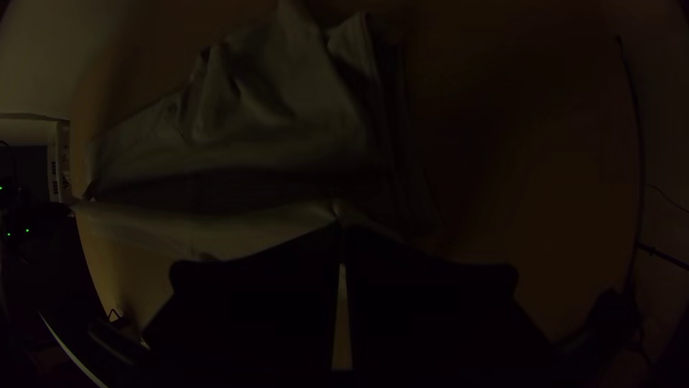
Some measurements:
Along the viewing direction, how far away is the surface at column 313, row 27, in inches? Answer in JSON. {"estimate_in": 6.7}
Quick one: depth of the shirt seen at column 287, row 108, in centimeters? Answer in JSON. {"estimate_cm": 18.7}
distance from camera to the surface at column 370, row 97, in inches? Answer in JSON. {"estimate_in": 6.2}
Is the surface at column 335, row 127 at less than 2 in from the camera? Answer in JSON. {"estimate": false}
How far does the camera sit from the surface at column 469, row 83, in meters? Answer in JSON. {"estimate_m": 0.171}
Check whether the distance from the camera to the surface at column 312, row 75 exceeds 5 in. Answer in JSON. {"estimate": true}
